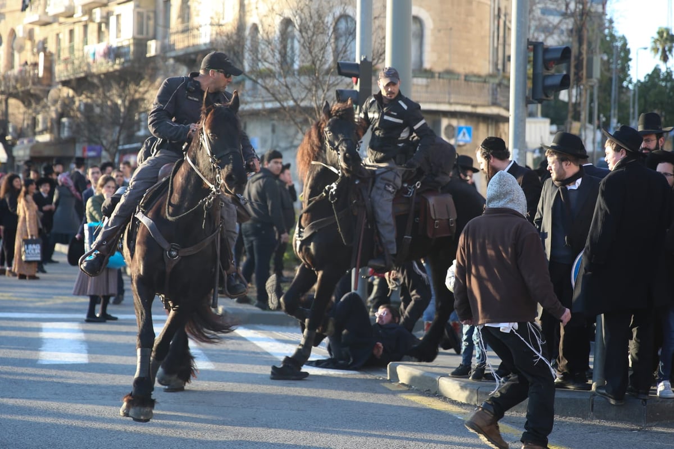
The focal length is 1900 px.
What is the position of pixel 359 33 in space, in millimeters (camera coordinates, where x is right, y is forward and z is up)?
(303, 26016, 2614)

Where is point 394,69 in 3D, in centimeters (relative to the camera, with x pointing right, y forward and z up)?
(58, 1908, 155)

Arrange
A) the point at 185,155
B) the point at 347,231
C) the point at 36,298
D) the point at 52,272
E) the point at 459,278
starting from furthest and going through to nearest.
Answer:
1. the point at 52,272
2. the point at 36,298
3. the point at 347,231
4. the point at 185,155
5. the point at 459,278

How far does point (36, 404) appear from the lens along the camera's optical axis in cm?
1460

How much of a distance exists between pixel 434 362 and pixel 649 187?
574 centimetres

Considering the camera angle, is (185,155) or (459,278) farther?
(185,155)

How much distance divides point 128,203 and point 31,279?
2178 centimetres

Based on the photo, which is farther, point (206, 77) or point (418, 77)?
point (418, 77)

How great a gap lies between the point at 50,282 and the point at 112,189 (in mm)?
9826

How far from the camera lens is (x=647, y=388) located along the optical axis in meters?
14.5

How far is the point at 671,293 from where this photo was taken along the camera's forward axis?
1451 cm

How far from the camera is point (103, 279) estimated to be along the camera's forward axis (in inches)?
1001

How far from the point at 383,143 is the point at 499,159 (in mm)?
2550

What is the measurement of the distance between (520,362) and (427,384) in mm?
4943

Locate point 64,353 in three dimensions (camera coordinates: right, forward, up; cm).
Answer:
(-287, 2006, -136)

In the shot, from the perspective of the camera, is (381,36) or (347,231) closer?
(347,231)

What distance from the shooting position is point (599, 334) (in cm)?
1513

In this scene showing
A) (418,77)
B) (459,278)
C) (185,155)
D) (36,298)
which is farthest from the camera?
(418,77)

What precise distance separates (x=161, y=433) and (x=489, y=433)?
2.41 meters

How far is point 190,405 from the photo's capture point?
49.9ft

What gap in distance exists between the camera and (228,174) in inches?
537

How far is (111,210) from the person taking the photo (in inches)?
650

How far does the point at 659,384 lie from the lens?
14.8m
